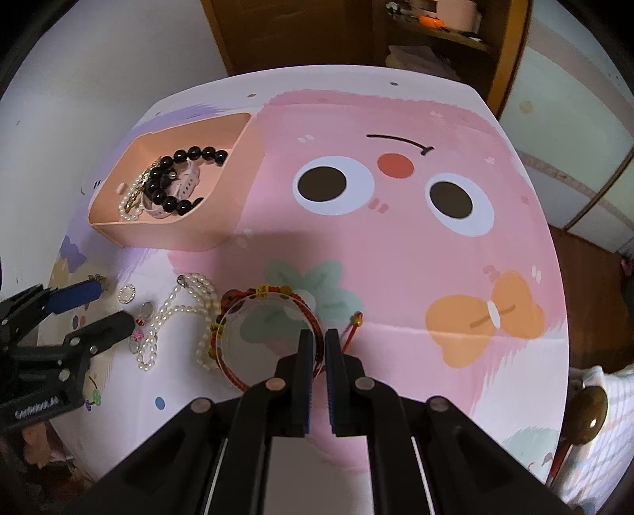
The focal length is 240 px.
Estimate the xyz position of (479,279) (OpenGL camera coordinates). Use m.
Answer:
(0.120, -0.005, -0.151)

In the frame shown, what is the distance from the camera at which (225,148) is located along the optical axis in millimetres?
227

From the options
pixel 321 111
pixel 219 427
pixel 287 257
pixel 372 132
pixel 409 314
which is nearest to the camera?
pixel 219 427

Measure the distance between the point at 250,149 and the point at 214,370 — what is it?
17.8 cm

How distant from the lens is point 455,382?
0.417ft

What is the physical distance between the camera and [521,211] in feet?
0.55

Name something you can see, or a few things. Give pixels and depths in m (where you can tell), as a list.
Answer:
- cartoon-face mat [396, 221]: 0.175 m
- red cord bracelet [237, 305]
- pearl necklace [174, 305]

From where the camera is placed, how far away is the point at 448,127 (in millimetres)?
219

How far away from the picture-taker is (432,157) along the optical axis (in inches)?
7.86

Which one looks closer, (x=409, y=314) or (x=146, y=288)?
(x=409, y=314)

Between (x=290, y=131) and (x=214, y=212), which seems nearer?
(x=214, y=212)

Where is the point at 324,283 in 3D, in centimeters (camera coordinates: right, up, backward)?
(0.5, -0.7, -16.3)

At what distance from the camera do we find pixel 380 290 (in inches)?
6.16

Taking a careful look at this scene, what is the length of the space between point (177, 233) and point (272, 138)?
0.486 ft

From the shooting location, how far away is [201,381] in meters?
0.14

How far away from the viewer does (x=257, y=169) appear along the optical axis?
8.24 inches

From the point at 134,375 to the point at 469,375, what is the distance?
0.840 ft

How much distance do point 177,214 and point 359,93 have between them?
0.27 meters
